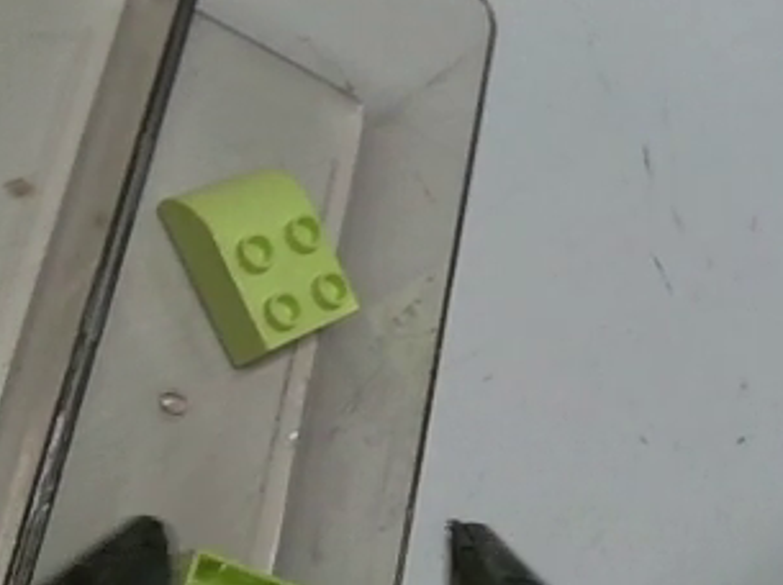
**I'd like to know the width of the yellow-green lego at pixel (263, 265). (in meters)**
0.037 m.

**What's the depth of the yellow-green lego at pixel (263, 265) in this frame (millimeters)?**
252 mm.

